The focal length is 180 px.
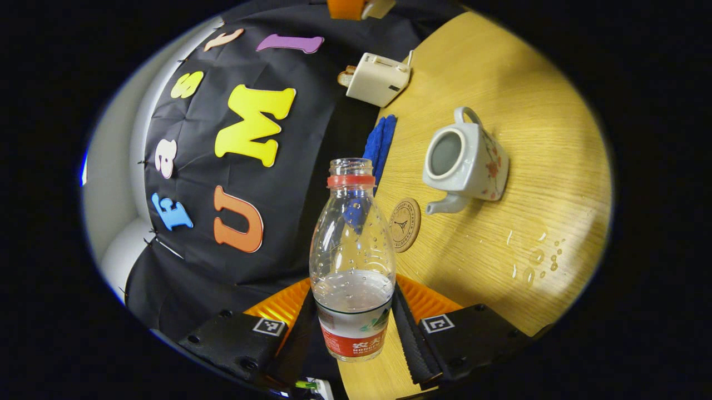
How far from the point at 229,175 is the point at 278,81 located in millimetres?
440

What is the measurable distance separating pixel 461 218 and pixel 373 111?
570 millimetres

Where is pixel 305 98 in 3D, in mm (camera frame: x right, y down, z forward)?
(-169, -406, 486)

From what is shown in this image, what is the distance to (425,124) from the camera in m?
0.26

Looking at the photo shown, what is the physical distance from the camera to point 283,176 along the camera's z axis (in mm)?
563

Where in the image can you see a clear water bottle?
(352, 250)

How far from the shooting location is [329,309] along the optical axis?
0.09m

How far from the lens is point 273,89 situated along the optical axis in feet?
1.50

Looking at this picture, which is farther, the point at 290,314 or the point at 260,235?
the point at 260,235

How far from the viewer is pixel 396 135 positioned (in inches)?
15.13

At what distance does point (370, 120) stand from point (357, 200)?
58.4 centimetres

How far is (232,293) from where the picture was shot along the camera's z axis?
579 millimetres

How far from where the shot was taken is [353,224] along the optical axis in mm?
96

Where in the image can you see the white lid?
[378,5]

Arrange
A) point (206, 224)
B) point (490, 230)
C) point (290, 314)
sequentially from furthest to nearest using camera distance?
1. point (206, 224)
2. point (490, 230)
3. point (290, 314)

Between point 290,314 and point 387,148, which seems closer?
point 290,314

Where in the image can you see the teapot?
(467, 161)

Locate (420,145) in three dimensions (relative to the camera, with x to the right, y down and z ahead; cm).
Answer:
(10.9, -11.0, 26.9)

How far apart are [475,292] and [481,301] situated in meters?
0.01

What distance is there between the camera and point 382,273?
98mm

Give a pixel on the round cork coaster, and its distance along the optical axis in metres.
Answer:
(404,224), 0.249 metres
